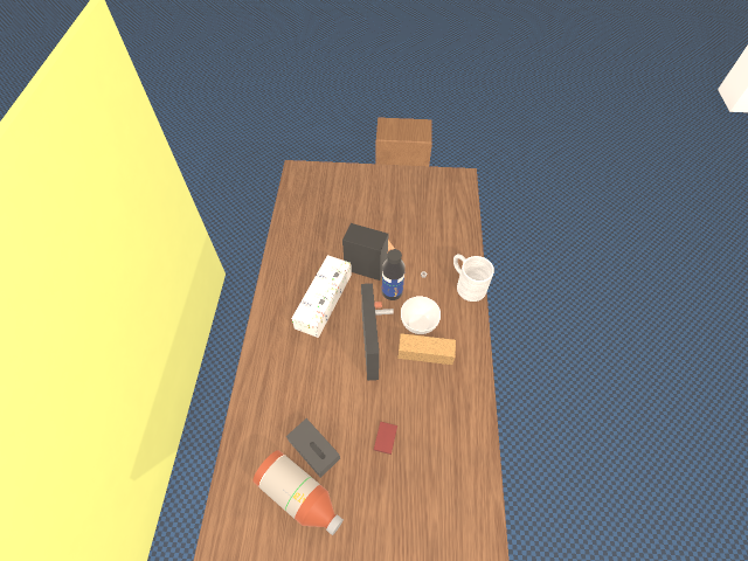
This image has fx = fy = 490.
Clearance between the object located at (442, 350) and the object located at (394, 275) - 4.2 inches
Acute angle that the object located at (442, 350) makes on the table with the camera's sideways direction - 7°
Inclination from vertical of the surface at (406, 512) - 90°
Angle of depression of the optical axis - 56°
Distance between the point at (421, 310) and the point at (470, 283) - 4.9 inches
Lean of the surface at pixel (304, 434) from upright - 90°
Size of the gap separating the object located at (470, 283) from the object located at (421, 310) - 3.2 inches
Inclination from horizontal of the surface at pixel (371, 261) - 90°
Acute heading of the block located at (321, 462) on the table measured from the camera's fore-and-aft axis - 45°
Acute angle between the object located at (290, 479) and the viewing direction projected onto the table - 54°
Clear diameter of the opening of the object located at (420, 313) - 3.3 inches
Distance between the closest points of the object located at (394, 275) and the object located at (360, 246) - 0.6 inches
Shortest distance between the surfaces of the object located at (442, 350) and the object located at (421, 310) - 0.3 inches
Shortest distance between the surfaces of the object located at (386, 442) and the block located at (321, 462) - 2.5 inches
